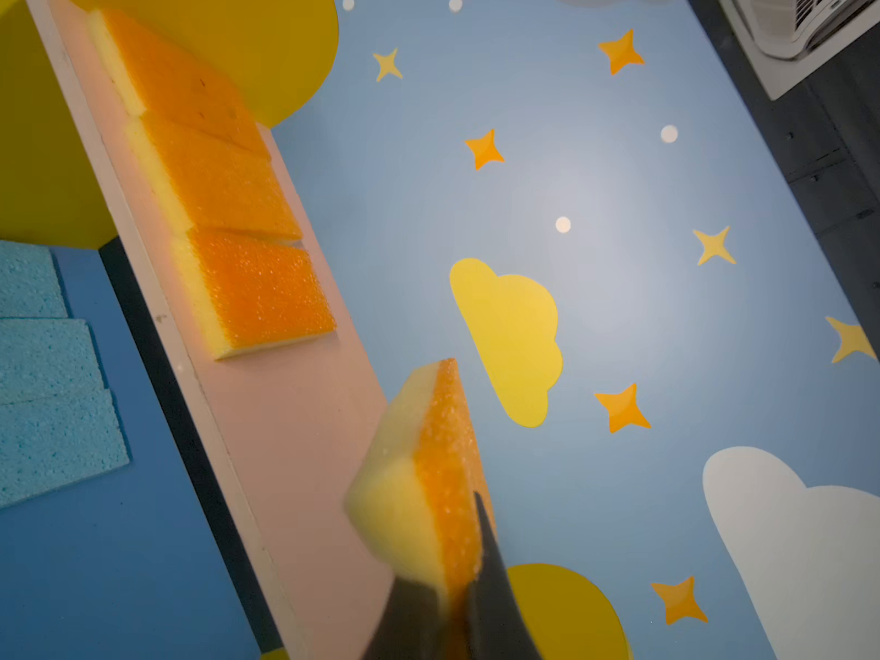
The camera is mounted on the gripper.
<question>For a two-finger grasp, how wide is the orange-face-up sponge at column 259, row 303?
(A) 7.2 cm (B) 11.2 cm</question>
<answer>(A) 7.2 cm</answer>
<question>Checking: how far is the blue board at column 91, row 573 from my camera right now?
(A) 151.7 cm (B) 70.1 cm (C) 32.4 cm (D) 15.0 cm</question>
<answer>(C) 32.4 cm</answer>
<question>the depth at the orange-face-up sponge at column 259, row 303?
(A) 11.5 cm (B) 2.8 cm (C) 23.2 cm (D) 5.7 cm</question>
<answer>(C) 23.2 cm</answer>
